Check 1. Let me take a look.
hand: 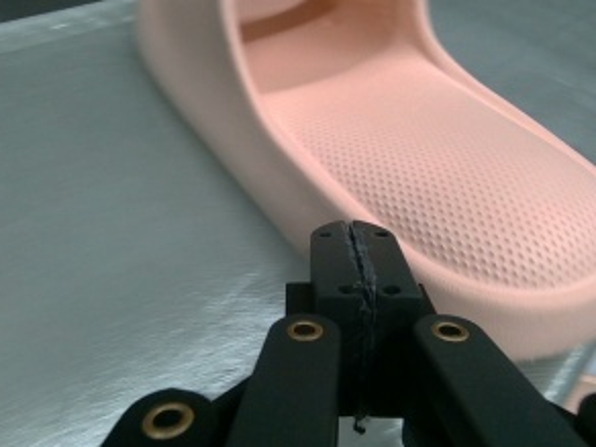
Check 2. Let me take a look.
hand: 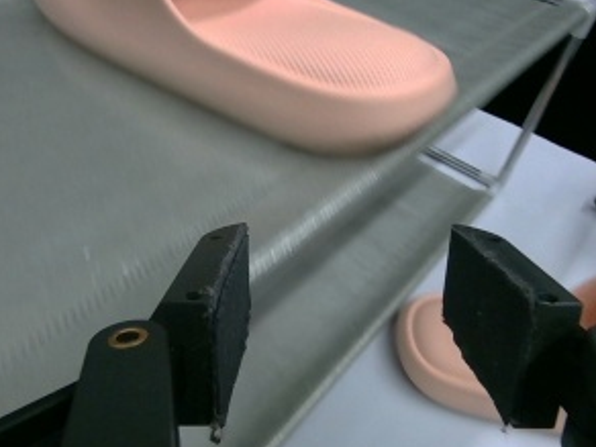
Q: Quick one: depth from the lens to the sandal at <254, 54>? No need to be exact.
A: 7 inches.
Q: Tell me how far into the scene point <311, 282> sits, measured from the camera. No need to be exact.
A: 14 inches.
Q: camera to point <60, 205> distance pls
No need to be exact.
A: 6 inches.
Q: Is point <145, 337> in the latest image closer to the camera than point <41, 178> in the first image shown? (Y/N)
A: Y.
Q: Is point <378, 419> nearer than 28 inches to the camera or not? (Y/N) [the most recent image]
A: Y.
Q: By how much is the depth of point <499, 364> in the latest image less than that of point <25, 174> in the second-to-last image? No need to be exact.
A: 4 inches.
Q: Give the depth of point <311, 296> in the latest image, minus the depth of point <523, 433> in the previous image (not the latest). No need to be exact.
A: 12 inches.
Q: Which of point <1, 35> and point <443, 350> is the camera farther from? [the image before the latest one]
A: Point <1, 35>.
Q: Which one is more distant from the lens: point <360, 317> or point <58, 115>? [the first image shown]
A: Point <58, 115>.
